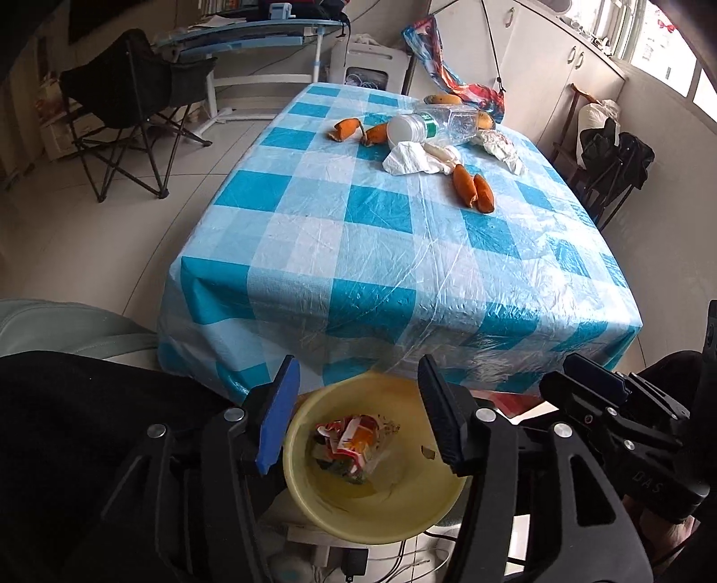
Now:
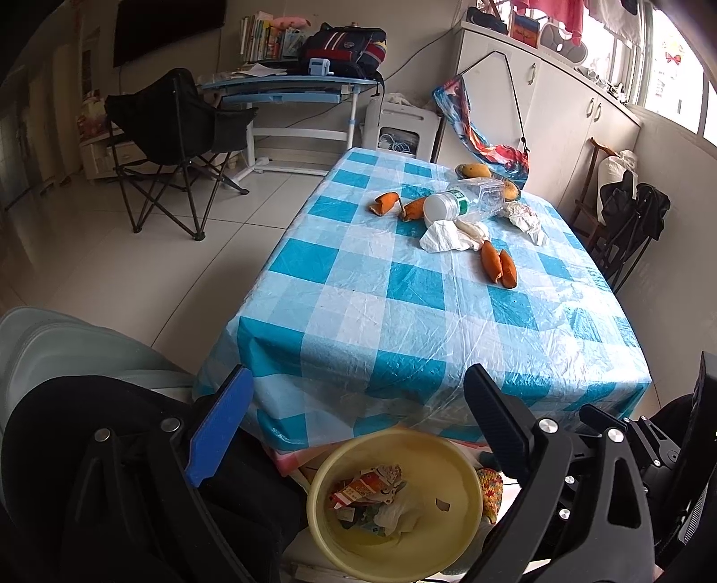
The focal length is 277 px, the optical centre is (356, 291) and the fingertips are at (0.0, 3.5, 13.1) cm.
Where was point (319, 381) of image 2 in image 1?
[275, 323]
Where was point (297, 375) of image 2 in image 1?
[250, 318]
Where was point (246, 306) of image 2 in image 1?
[188, 244]
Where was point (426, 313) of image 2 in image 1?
[391, 237]
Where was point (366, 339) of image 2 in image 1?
[320, 267]
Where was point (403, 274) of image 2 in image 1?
[363, 196]
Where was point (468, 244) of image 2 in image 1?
[437, 167]
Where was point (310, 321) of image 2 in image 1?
[257, 253]
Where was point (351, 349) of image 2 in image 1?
[303, 280]
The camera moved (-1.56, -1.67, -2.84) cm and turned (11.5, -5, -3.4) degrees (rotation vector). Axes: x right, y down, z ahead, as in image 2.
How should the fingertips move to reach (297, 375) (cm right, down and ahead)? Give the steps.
Same point in image 1: (250, 318)
Lens distortion: too large to triangulate
Depth ≈ 22.8 cm
Right of the camera ≈ -5.2 cm
Down from the camera ≈ 7.3 cm
From the fingertips = (right, down, depth) - fingertips = (-5.2, 7.3, 22.8) - (0.0, 3.5, 13.1) = (-5.2, 3.8, 9.7) cm
Between the fingers? no
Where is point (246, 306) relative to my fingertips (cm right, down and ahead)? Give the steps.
Same point in image 1: (188, 244)
Lens distortion: too large to triangulate
Depth ≈ 21.8 cm
Right of the camera ≈ -9.2 cm
Down from the camera ≈ 1.2 cm
From the fingertips = (right, down, depth) - fingertips = (-9.2, 1.2, 21.8) - (0.0, 3.5, 13.1) = (-9.2, -2.3, 8.7) cm
Between the fingers? no
